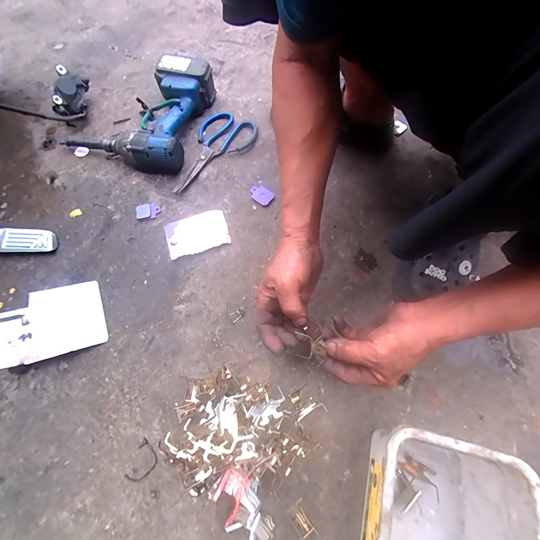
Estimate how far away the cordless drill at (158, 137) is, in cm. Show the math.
Endpoints: (62, 144), (210, 66)
Real size: about 34.0 cm
Size in the image = sqrt((210 - 62)^2 + (144 - 66)^2) = 167 px
Focal length: about 280 px
Depth = focal length * real size / size in the image = 280 * 34.0 / 167 = 57.0 cm
